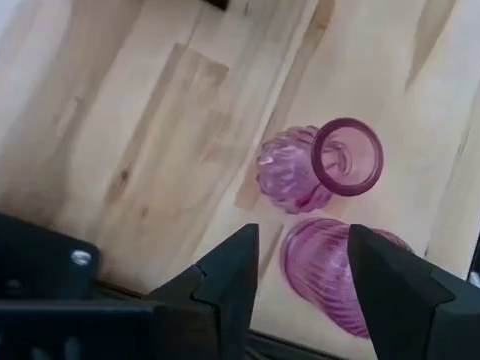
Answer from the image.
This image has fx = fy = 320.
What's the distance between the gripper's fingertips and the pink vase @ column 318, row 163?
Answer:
About 0.050 metres.
